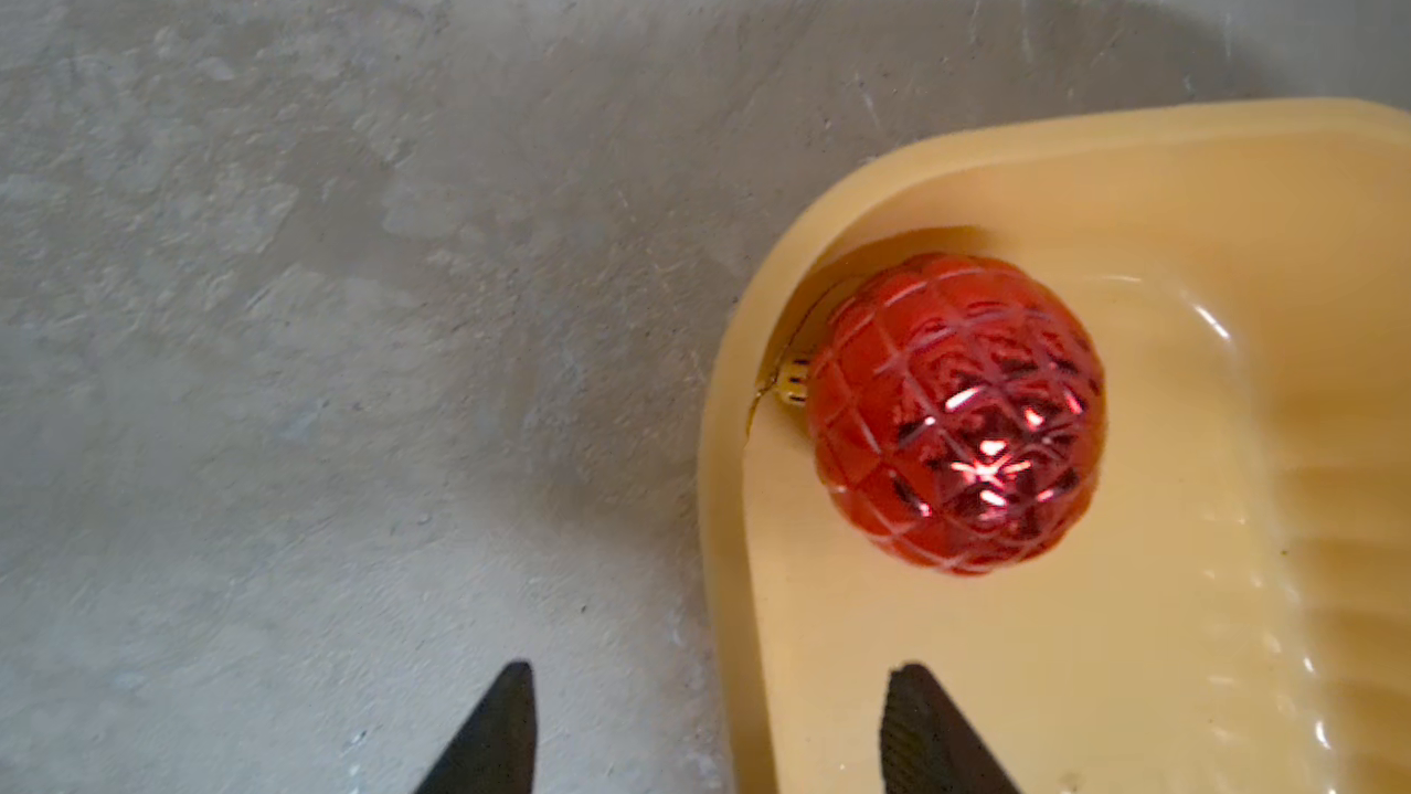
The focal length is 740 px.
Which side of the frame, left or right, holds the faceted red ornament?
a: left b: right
b
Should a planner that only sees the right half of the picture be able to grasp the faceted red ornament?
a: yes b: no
a
